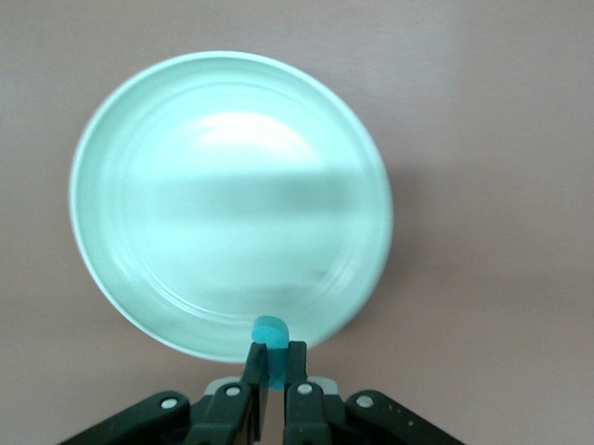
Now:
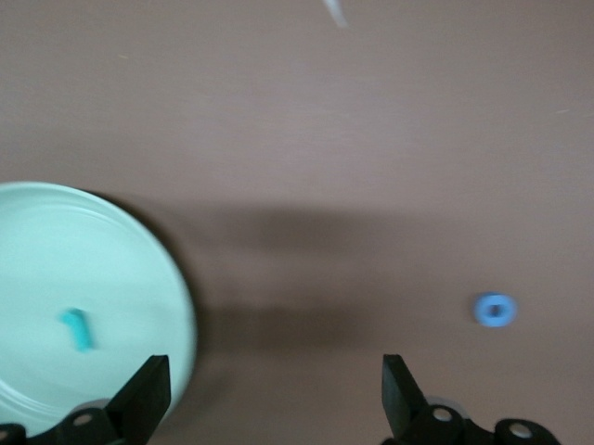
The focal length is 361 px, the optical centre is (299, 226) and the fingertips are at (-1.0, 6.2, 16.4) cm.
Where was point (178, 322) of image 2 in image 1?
[367, 184]
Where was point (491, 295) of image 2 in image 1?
out of view
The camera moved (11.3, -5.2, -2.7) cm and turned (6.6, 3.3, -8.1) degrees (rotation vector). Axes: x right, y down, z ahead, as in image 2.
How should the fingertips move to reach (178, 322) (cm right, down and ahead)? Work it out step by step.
Same point in image 1: (367, 184)
Lens distortion: small
Without the rotation = (367, 184) rotated by (-6.6, -3.3, 8.1) degrees = (348, 234)
Parallax in x = 348 − 178 = 170 px
Pixels from centre = 348 − 299 = 49 px
Depth = (focal length × move right − pixels from centre × move ahead) ÷ parallax = (361 × 11.3 − 49 × (-2.7)) ÷ 170 = (4079.3 − (-132.3)) ÷ 170 = 4211.6 ÷ 170 = 24.8 cm
Right of the camera = (x − centre x) × depth ÷ focal length = (178 − 299) × 24.8 ÷ 361 = -8.3 cm
Down from the camera = (y − centre y) × depth ÷ focal length = (322 − 226) × 24.8 ÷ 361 = 6.6 cm
Offset = (right, down, depth) − fingertips = (-8.3, 6.6, 24.8) − (-1.0, 6.2, 16.4) = (-7.3, 0.4, 8.4) cm
Would closing now pinch that exact spot? no
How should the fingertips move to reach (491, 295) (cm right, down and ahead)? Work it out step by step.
Same point in image 1: out of view, so can't triangulate
Estimated depth ≈ 26.2 cm
Right of the camera = (x − centre x) × depth ÷ focal length = (491 − 299) × 26.2 ÷ 361 = 13.9 cm
Down from the camera = (y − centre y) × depth ÷ focal length = (295 − 226) × 26.2 ÷ 361 = 5.0 cm
Offset = (right, down, depth) − fingertips = (13.9, 5.0, 26.2) − (-1.0, 6.2, 16.4) = (14.9, -1.2, 9.8) cm
Would closing now pinch that exact spot? no
